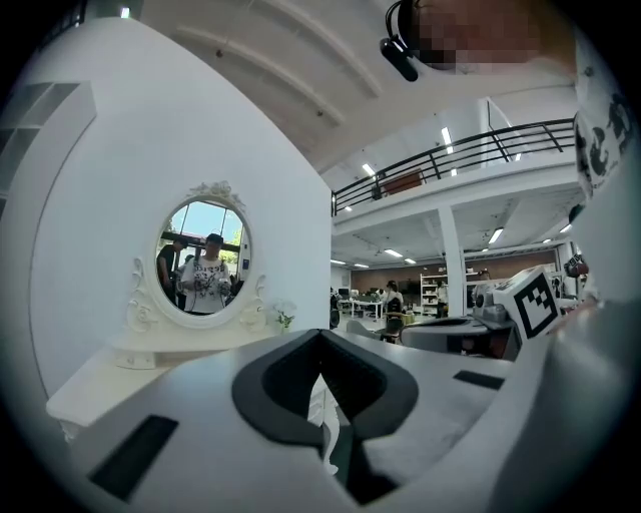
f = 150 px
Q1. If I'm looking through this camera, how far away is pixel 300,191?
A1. Roughly 108.1 cm.

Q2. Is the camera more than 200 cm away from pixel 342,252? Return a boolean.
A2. True

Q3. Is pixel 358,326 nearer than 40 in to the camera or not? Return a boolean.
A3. False

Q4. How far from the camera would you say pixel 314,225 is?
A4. Roughly 116.3 cm.

